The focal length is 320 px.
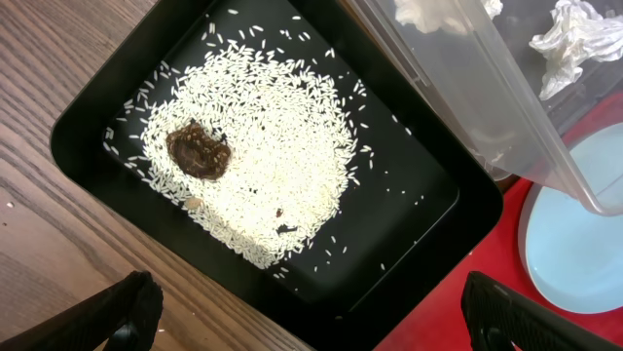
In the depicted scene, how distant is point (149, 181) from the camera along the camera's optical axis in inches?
9.10

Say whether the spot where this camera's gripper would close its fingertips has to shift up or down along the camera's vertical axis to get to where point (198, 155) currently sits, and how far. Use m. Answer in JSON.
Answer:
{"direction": "up", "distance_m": 0.049}

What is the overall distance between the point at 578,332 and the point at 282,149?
201 millimetres

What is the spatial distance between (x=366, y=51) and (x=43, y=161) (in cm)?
23.6

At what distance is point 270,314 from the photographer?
0.23 metres

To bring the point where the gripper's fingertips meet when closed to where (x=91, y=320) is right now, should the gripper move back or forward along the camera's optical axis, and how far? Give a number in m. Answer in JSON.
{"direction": "back", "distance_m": 0.028}

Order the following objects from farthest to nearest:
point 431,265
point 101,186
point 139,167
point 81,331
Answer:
point 431,265
point 139,167
point 101,186
point 81,331

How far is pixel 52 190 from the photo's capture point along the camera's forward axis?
22.4 cm

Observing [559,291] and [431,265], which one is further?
[559,291]

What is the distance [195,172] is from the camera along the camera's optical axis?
0.22 metres

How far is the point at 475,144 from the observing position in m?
0.26

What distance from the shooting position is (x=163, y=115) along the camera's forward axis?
22.2cm

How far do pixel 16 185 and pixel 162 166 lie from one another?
0.10m

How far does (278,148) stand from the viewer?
0.787 ft

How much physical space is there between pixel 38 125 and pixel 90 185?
70 millimetres

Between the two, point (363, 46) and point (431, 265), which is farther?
point (431, 265)

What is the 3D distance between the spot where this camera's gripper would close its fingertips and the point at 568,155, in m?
0.15

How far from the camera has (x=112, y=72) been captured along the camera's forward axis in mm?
177

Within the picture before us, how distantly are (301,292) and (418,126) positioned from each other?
0.557 feet

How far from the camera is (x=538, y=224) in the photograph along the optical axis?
294 millimetres

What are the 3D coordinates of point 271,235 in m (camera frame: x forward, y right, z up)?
(0.255, -0.033, -0.047)

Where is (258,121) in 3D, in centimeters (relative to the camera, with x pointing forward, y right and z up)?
(23.3, -4.0, 4.1)

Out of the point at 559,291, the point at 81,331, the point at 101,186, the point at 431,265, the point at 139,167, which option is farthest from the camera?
the point at 559,291

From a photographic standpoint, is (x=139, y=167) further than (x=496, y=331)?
Yes

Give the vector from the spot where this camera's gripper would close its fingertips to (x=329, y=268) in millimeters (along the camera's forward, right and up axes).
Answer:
(178, 16, -45)

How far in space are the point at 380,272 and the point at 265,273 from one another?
10.2 centimetres

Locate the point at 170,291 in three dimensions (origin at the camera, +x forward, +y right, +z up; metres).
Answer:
(0.257, -0.116, -0.093)
